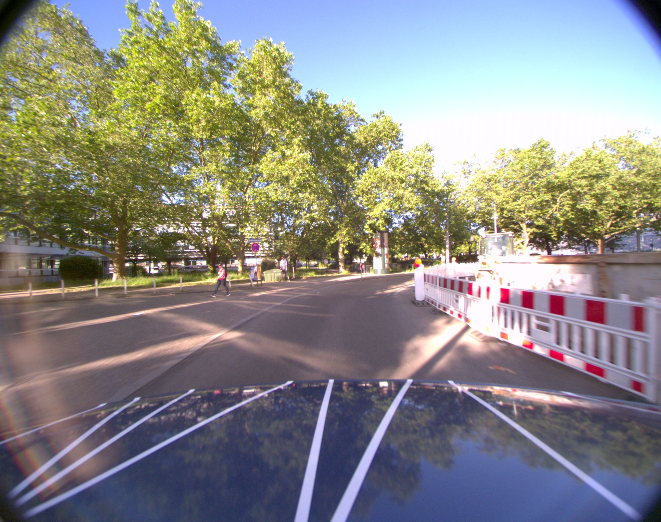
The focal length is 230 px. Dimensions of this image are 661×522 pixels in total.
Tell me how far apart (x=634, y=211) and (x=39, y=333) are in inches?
1975

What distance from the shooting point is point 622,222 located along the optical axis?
114 ft

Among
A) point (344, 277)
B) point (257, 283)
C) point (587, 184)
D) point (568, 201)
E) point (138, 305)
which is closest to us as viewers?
point (138, 305)

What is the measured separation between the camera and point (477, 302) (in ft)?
14.6

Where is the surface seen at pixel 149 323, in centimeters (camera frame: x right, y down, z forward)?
(-533, 174, 678)

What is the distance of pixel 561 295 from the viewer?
3815 millimetres

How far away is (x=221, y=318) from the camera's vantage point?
7.01 metres

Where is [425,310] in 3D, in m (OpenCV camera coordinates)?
(2.91, 1.45, 7.24)

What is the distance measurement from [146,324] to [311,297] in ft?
18.9

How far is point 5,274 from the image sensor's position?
82.8 ft

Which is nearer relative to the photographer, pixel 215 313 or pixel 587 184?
pixel 215 313

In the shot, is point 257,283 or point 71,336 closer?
point 71,336

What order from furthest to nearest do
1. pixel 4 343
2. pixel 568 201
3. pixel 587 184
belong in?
pixel 568 201, pixel 587 184, pixel 4 343

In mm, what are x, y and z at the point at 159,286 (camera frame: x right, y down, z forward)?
(-12687, 1666, 17110)

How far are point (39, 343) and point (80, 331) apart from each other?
0.86m

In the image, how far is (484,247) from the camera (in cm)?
1121

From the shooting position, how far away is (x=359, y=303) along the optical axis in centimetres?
900

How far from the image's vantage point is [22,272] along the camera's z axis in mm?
27225

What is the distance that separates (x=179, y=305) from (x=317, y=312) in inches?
243

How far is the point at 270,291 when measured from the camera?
13.2m

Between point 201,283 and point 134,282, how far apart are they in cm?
707

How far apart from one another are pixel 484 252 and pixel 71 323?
52.5 ft
